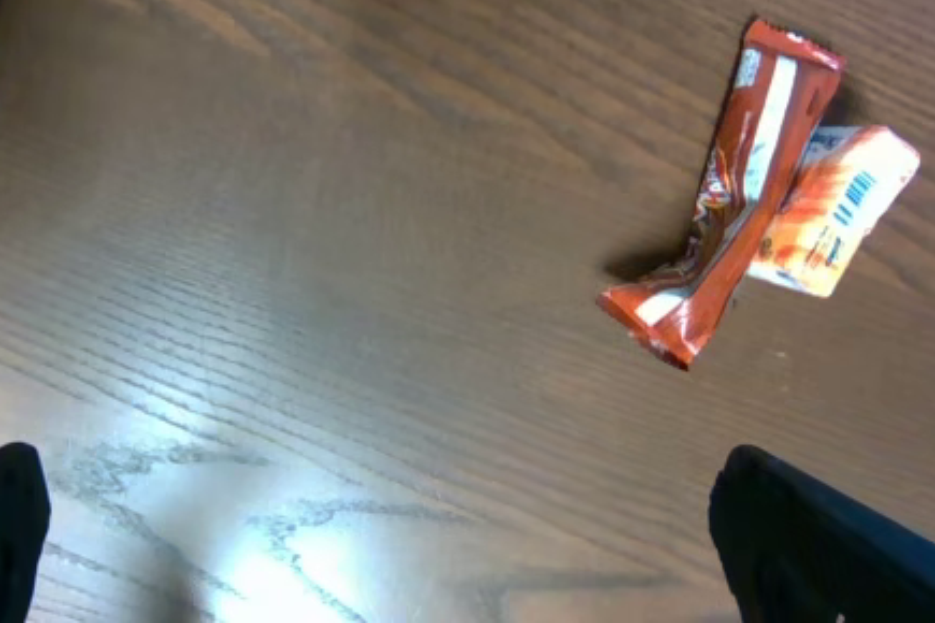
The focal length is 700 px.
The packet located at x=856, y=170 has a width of 3.5 centimeters.
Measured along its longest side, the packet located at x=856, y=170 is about 7.8 centimeters.
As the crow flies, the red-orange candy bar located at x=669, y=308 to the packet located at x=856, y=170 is 9.7 centimeters.
